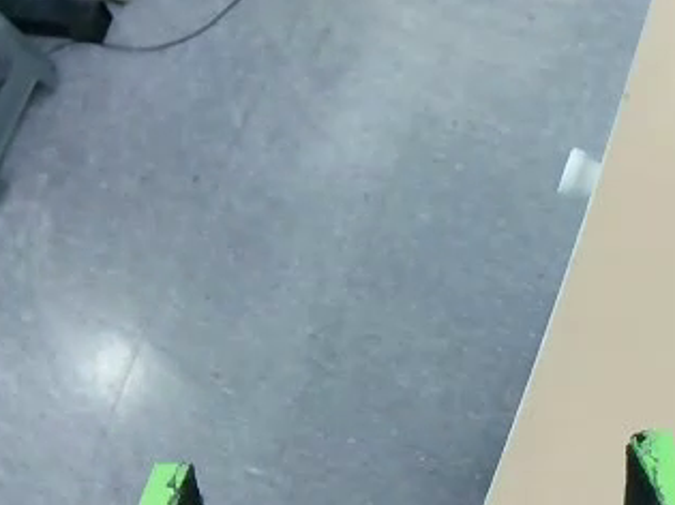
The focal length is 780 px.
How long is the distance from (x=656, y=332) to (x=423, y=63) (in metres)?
1.14

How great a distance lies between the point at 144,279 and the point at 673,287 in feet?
3.78

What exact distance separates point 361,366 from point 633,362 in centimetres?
94.2

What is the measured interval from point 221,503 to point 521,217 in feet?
2.33

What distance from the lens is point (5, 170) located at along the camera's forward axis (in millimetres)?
1517

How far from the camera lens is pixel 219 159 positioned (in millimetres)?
1433

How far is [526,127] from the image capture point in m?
1.36

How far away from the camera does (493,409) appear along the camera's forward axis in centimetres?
122.8

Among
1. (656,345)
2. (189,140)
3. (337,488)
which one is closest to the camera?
(656,345)

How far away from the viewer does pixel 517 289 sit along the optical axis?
127.7cm

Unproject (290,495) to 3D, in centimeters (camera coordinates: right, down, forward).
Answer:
(-8.4, 39.8, 124.0)

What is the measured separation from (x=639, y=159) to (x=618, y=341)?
9.9cm

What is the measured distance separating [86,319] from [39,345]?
112 millimetres

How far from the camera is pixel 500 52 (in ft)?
4.63

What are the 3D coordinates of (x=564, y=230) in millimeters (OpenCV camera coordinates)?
(388, -39, 1293)

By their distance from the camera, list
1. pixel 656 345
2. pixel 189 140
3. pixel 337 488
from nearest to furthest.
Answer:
pixel 656 345, pixel 337 488, pixel 189 140

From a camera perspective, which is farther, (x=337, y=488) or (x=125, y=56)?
(x=125, y=56)

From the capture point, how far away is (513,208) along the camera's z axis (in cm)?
131.9

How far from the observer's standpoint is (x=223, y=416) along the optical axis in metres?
1.29

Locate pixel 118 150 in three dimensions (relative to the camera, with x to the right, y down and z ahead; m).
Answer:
(-0.431, -0.197, 1.479)

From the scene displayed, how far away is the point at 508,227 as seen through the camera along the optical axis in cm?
131.0

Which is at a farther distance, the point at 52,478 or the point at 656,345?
the point at 52,478

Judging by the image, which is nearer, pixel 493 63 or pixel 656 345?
pixel 656 345
